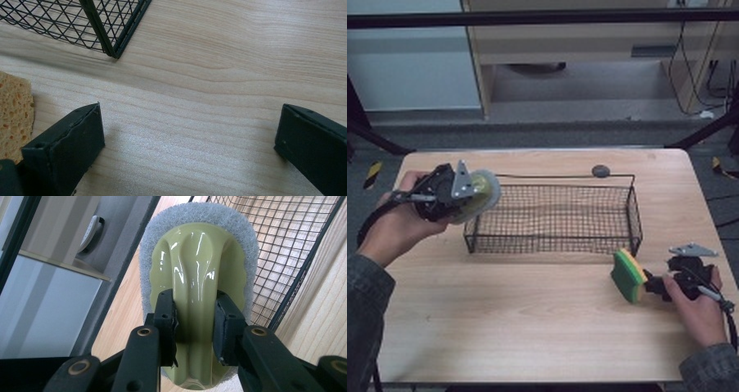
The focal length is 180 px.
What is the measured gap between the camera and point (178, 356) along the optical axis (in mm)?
93

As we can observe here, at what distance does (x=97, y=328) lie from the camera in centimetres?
146.9

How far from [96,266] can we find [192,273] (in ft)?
5.529

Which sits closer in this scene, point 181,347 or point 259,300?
point 181,347

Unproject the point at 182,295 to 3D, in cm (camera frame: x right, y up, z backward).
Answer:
(0.5, -0.1, -8.9)

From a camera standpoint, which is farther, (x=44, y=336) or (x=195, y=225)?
(x=44, y=336)

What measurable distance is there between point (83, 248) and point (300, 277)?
5.883ft

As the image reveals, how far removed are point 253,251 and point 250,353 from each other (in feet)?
0.225

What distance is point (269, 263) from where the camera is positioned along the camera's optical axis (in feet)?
0.845

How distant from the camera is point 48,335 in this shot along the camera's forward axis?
4.054ft

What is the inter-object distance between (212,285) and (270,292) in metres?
0.201

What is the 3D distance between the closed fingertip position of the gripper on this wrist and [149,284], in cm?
3.3

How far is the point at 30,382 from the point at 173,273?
126.5cm

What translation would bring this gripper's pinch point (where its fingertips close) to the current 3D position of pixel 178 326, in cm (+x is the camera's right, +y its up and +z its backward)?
(-0.7, -1.0, 2.1)

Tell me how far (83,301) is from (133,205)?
34.38 inches

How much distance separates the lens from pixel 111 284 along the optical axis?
4.695 feet

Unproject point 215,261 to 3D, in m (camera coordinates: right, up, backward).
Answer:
(0.020, 0.016, -0.085)

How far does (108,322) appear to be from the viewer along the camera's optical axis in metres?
0.439

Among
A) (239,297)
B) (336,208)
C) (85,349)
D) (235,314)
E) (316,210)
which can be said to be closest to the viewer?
(235,314)

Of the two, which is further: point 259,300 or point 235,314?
point 259,300

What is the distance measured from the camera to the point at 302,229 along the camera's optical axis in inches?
9.50

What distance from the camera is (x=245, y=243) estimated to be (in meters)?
0.105

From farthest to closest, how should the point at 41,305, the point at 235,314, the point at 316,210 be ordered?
1. the point at 41,305
2. the point at 316,210
3. the point at 235,314

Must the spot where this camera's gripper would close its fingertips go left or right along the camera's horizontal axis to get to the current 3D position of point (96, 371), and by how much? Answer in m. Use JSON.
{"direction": "left", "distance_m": 0.034}

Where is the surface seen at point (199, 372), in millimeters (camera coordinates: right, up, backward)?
(13, -41, -93)

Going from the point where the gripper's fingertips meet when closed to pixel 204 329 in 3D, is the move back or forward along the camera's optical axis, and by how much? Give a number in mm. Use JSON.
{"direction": "back", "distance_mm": 24}

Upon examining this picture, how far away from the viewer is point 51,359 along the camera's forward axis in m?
1.045
